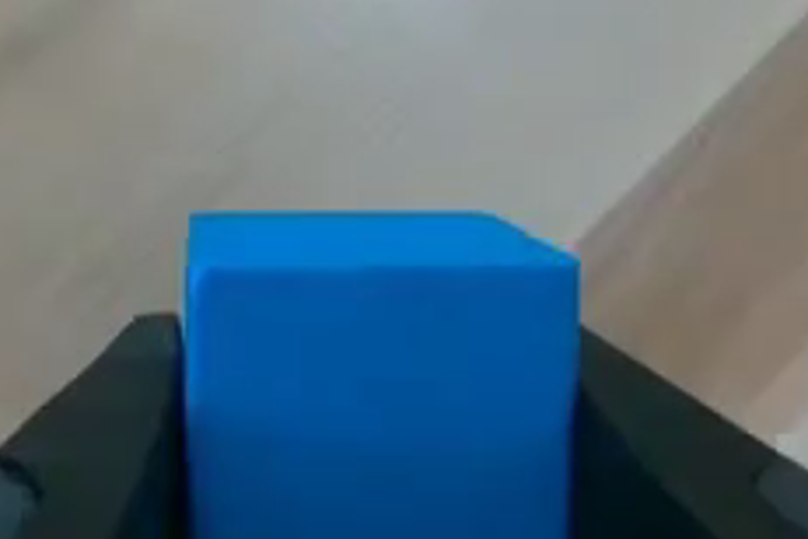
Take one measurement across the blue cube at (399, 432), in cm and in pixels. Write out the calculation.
Actual size ≈ 2.9 cm
Endpoints: (187, 432), (568, 432)
Size in pixels = 568 - 187 = 381 px
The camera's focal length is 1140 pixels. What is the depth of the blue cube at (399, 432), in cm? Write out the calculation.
Depth = focal length * actual size / size in pixels = 1140 * 2.9 / 381 = 8.7 cm
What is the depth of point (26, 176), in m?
0.132
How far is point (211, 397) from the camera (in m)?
0.084
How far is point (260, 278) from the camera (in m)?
0.084
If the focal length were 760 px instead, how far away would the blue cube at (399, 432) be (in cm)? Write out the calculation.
Depth = focal length * actual size / size in pixels = 760 * 2.9 / 381 = 5.8 cm
